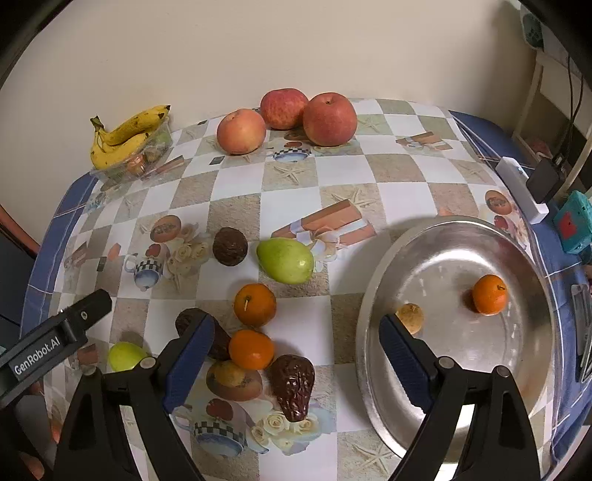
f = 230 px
Which of these is closer to the viewer: the spot at pixel (371, 107) or the spot at pixel (448, 287)? Use a full sentence.
Depth-wise, of the spot at pixel (371, 107) and the spot at pixel (448, 287), the nearer is the spot at pixel (448, 287).
Which of these is closer to the viewer: the spot at pixel (274, 205) or the spot at pixel (252, 331)? Use a full sentence.
Depth-wise, of the spot at pixel (274, 205) and the spot at pixel (252, 331), the nearer is the spot at pixel (252, 331).
Which of these is closer to the viewer: the spot at pixel (214, 145) or the spot at pixel (167, 234)? Use a full sentence.
Depth-wise, of the spot at pixel (214, 145) and the spot at pixel (167, 234), the nearer is the spot at pixel (167, 234).
From the camera's point of view, is the spot at pixel (471, 326) more than 7 cm away?
Yes.
Estimate how far the spot at pixel (214, 145) lies from the spot at pixel (471, 326) in the physical scene. Use a full sentence.
Going straight from the spot at pixel (471, 326) to the spot at pixel (214, 145) covers 43.9 cm.
How far from the spot at pixel (274, 205) is the spot at pixel (371, 107)? Use a full sentence.
Measured in 3D, the distance from the spot at pixel (371, 107) to the spot at pixel (274, 205) is 28.1 cm.
